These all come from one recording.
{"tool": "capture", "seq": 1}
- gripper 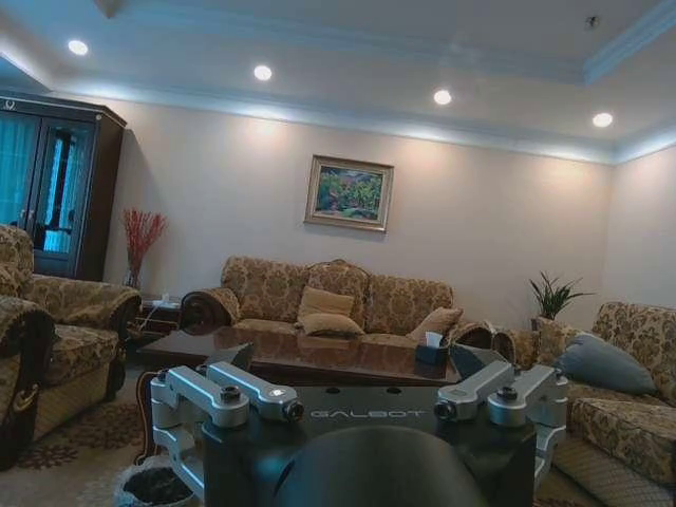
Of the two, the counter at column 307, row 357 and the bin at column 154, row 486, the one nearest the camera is the bin.
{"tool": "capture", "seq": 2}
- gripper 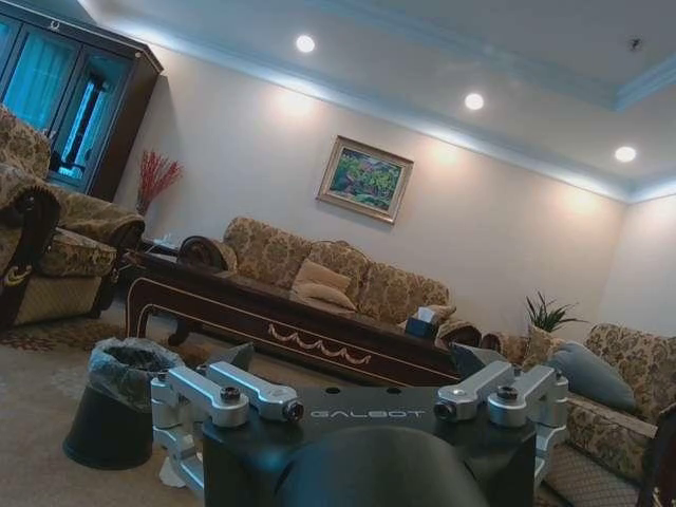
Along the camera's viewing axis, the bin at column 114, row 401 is 1.1 meters out.
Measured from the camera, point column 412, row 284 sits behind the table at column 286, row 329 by 1.9 meters.
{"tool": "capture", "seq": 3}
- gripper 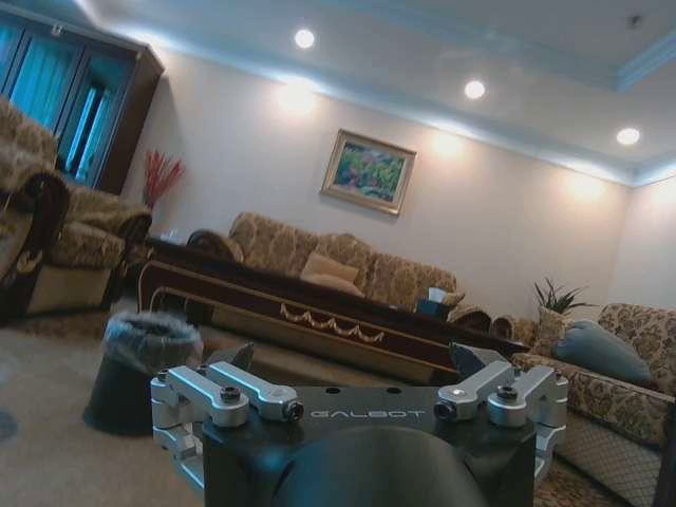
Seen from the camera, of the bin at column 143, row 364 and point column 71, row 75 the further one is point column 71, row 75.
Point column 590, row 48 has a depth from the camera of 2.9 meters.
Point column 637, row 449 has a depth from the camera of 1.6 meters.
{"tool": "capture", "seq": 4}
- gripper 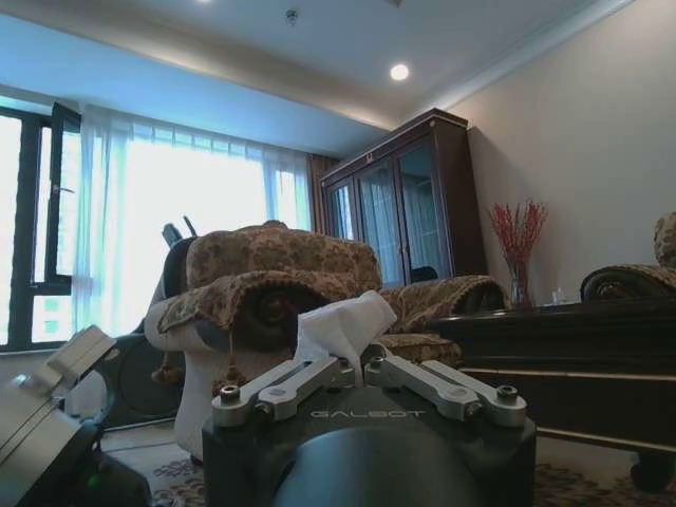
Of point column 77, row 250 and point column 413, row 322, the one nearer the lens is point column 413, row 322.
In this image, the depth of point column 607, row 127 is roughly 2.6 meters.
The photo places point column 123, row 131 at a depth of 3.5 meters.
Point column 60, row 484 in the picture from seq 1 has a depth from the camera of 1.6 meters.
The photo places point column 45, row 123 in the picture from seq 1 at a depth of 3.5 meters.
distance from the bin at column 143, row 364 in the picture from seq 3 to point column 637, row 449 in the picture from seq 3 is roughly 1.8 meters
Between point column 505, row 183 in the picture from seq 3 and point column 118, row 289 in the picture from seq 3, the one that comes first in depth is point column 118, row 289 in the picture from seq 3.
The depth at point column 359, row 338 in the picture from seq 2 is 1.8 meters.
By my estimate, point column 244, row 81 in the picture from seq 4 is 3.1 meters from the camera.
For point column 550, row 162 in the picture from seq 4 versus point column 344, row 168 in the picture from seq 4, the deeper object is point column 344, row 168 in the picture from seq 4.
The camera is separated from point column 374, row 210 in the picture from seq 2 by 4.0 meters.
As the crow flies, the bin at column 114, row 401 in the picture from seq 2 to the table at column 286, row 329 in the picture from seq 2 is 0.8 meters.
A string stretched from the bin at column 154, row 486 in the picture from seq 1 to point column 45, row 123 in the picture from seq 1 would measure 3.5 meters.
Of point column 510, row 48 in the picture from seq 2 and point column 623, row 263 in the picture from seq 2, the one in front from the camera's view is point column 510, row 48 in the picture from seq 2.
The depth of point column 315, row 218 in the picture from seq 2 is 4.0 meters.
